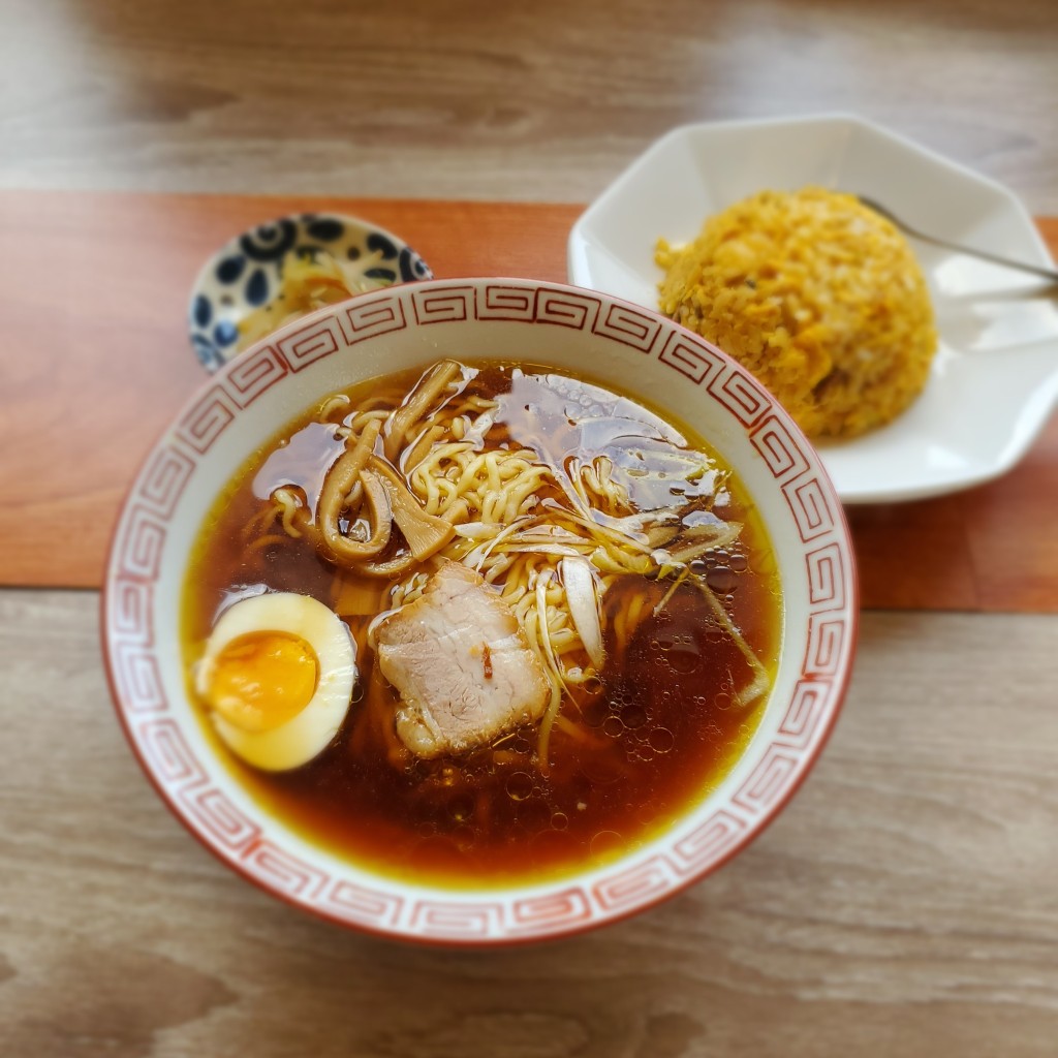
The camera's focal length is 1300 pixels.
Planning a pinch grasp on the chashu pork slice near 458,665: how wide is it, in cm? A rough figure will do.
5 centimeters
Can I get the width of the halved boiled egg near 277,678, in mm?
45 millimeters
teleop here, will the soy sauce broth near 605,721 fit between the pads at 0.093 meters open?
no
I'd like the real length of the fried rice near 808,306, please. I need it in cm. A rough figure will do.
11 centimeters
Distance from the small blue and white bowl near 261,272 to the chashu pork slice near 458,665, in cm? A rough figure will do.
21 centimeters
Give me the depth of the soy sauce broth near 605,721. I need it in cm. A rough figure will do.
38 centimeters
